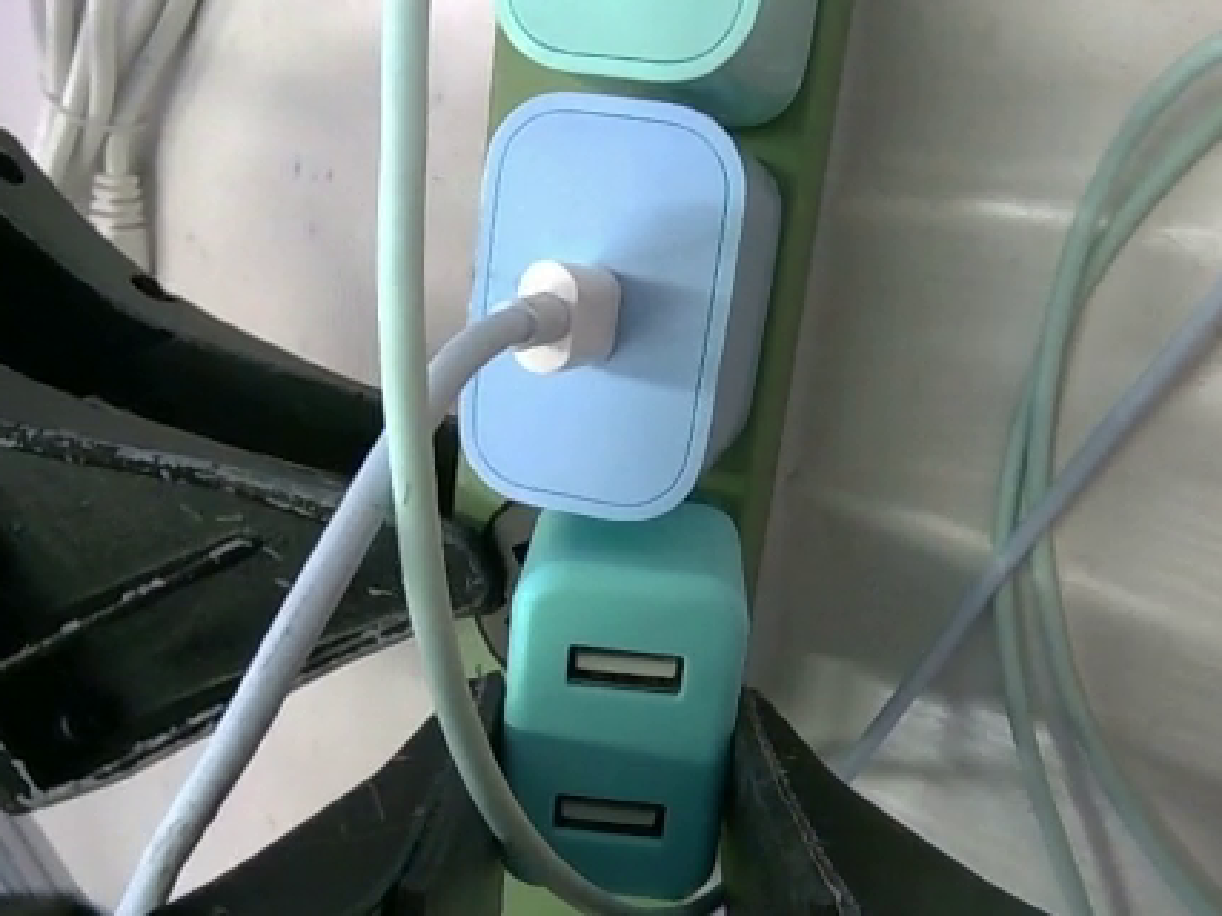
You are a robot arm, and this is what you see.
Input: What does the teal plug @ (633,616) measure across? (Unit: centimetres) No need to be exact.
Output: The teal plug @ (633,616): about 3cm.
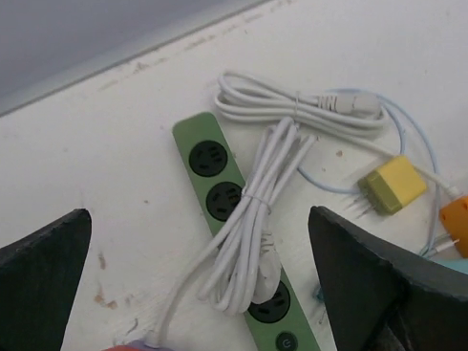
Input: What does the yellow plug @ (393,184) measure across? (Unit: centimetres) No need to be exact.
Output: The yellow plug @ (393,184): about 5cm.
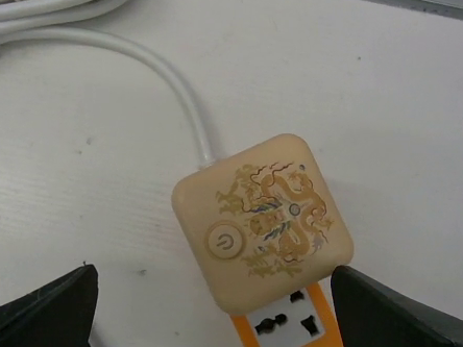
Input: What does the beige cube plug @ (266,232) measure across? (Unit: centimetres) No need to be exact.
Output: The beige cube plug @ (266,232): about 5cm.
